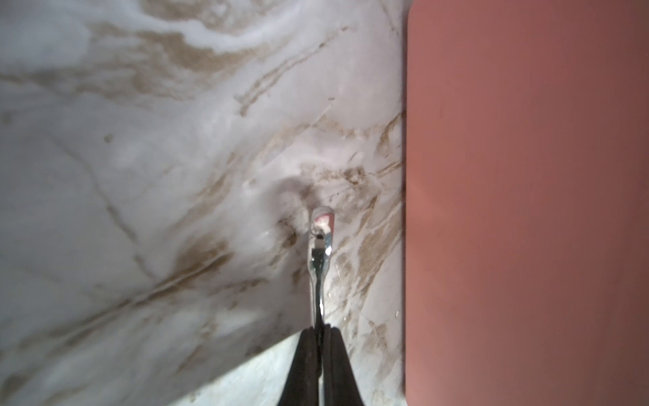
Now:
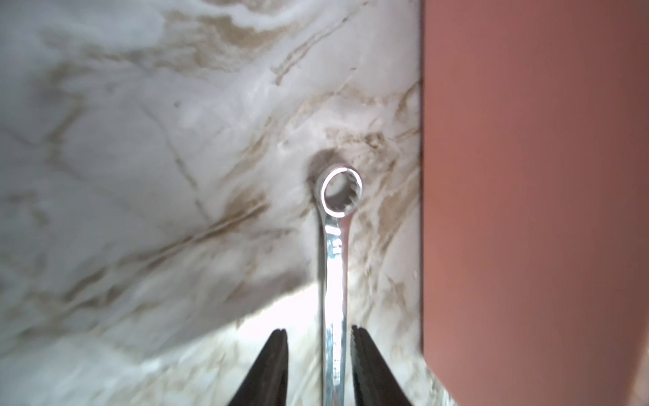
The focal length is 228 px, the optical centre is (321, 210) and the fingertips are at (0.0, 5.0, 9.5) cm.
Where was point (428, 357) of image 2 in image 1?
[410, 397]
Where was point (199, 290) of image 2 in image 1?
[141, 363]
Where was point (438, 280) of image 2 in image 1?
[422, 322]
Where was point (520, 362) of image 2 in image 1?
out of view
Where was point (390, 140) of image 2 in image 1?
[371, 175]
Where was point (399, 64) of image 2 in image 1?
[381, 95]
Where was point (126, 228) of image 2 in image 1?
[31, 298]
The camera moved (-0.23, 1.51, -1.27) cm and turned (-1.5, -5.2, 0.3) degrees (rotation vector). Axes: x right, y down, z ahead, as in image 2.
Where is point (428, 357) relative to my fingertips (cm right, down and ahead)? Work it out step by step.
Same point in image 1: (410, 397)
Lens distortion: small
Corrected for the turn = (410, 397) rotated by (1.5, 5.2, -0.3) degrees = (434, 394)
Disparity in y = 394 − 357 = 37 px
Pixels from centre = 394 − 210 = 184 px
Depth = (focal length × move down − pixels from centre × move ahead) ÷ disparity = (228 × 1.51 − 184 × (-1.27)) ÷ 37 = (344.28 − (-233.68)) ÷ 37 = 577.96 ÷ 37 = 15.6 cm
Right of the camera ≈ 7.4 cm
Down from the camera ≈ 9.4 cm
Offset = (right, down, depth) − fingertips = (7.4, 9.4, 15.6) − (0.0, 5.0, 9.5) = (7.4, 4.4, 6.1) cm
If I closed now, would that point be between the fingertips? no
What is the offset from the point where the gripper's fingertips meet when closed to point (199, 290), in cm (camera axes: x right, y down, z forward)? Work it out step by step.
Same point in image 1: (141, 363)
Lens distortion: small
Corrected for the turn = (141, 363) rotated by (1.5, 5.2, -0.3) degrees = (176, 346)
Disparity in y = 346 − 290 = 56 px
Pixels from centre = 346 − 210 = 136 px
Depth = (focal length × move down − pixels from centre × move ahead) ÷ disparity = (228 × 1.51 − 136 × (-1.27)) ÷ 56 = (344.28 − (-172.72)) ÷ 56 = 517 ÷ 56 = 9.2 cm
Right of the camera ≈ -4.9 cm
Down from the camera ≈ 3.0 cm
Offset = (right, down, depth) − fingertips = (-4.9, 3.0, 9.2) − (0.0, 5.0, 9.5) = (-4.9, -2.0, -0.3) cm
If I closed now, would that point be between the fingertips? no
